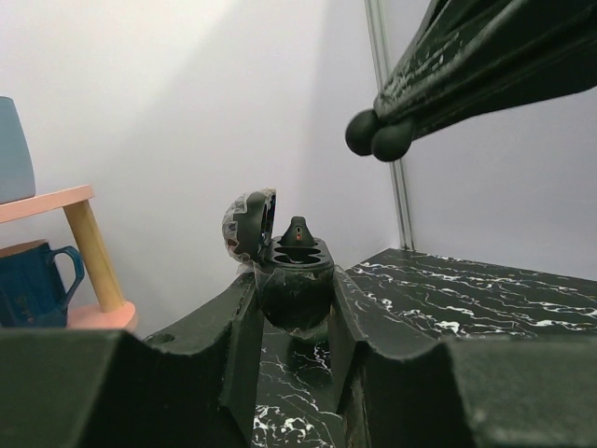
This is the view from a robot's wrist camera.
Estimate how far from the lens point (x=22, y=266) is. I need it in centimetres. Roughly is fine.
Its depth is about 40 cm.
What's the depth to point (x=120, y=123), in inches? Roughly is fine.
It's 24 in away.
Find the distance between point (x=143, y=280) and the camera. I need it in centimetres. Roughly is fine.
I'd say 67 cm.
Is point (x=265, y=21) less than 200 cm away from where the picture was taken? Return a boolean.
true
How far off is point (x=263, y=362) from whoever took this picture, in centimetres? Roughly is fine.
Estimated at 63 cm.
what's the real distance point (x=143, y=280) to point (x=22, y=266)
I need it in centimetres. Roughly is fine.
It's about 27 cm.
